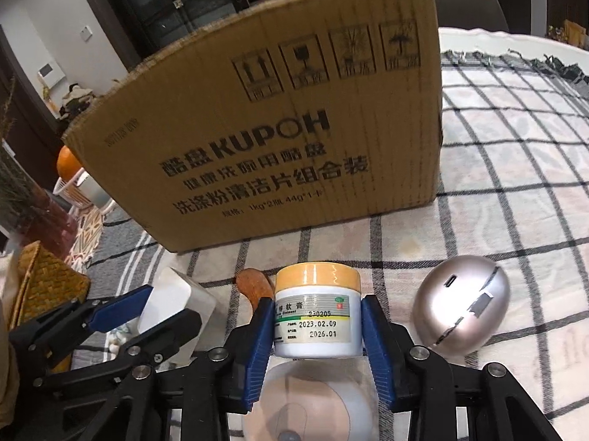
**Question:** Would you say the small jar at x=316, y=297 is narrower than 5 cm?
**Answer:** yes

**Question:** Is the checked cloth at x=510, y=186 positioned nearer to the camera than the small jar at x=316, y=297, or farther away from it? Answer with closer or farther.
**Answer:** farther

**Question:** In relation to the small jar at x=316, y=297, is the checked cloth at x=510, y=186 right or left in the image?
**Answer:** right

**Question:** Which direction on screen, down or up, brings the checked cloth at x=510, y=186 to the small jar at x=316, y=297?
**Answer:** down

